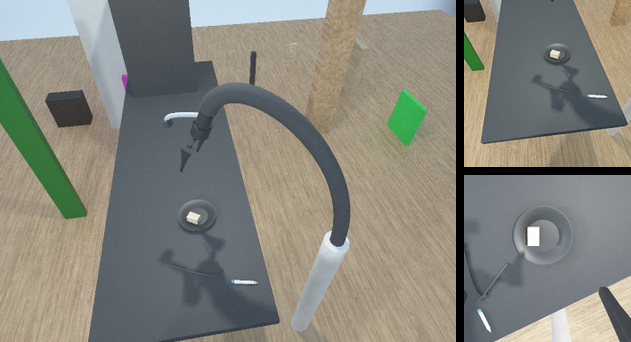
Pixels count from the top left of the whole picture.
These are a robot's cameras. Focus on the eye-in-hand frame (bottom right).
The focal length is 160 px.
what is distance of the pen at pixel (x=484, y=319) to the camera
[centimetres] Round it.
Looks like 48 cm.
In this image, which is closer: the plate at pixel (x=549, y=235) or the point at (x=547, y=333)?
Looks like the plate at pixel (x=549, y=235).
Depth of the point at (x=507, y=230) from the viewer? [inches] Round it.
About 16 in.
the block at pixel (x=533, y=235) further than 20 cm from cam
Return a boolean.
true
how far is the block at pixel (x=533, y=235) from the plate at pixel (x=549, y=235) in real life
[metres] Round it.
Just about 0.05 m.
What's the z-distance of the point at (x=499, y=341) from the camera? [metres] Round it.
Approximately 1.58 m.
